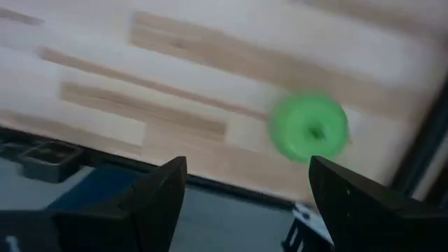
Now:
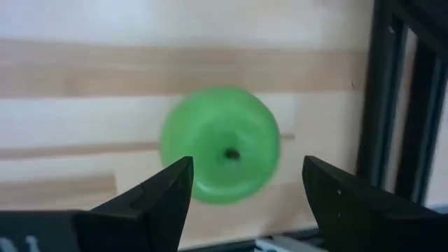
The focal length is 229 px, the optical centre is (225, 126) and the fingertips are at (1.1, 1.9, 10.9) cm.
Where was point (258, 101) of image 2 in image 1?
[340, 107]
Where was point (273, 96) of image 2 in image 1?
[348, 108]
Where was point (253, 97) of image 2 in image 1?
[338, 104]
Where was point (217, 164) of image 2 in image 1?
[304, 137]
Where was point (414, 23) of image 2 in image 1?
out of view
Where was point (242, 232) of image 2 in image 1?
[291, 193]
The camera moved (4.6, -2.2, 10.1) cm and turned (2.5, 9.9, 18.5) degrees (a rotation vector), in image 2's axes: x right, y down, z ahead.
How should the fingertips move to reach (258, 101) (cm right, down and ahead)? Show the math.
Match in image 1: (340, 107)
Lens distortion: small, but there's too little parallax to triangulate reliably
Depth by eye ≈ 16.2 cm
Right of the camera = (x − centre x) × depth / focal length = (258 − 225) × 16.2 / 229 = 2.3 cm
Down from the camera = (y − centre y) × depth / focal length = (101 − 126) × 16.2 / 229 = -1.8 cm
From the fingertips = (right, down, depth) − fingertips = (2.3, -1.8, 16.2) − (1.1, 1.9, 10.9) = (1.2, -3.7, 5.3) cm
Would closing now pinch that exact spot? no
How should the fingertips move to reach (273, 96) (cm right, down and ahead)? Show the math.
Match in image 1: (348, 108)
Lens distortion: small
Corrected for the turn = (348, 108) rotated by (-2.5, -9.9, -18.5) degrees = (292, 90)
Disparity in x = 292 − 273 = 19 px
Pixels from centre = 292 − 225 = 67 px
Depth = (focal length × move right − pixels from centre × move ahead) / disparity = (229 × 4.6 − 67 × 10.1) / 19 = (1053.4 − 676.7) / 19 = 376.7 / 19 = 19.8 cm
Right of the camera = (x − centre x) × depth / focal length = (273 − 225) × 19.8 / 229 = 4.2 cm
Down from the camera = (y − centre y) × depth / focal length = (96 − 126) × 19.8 / 229 = -2.6 cm
From the fingertips = (right, down, depth) − fingertips = (4.2, -2.6, 19.8) − (1.1, 1.9, 10.9) = (3.1, -4.5, 8.9) cm
Would closing now pinch that exact spot? no
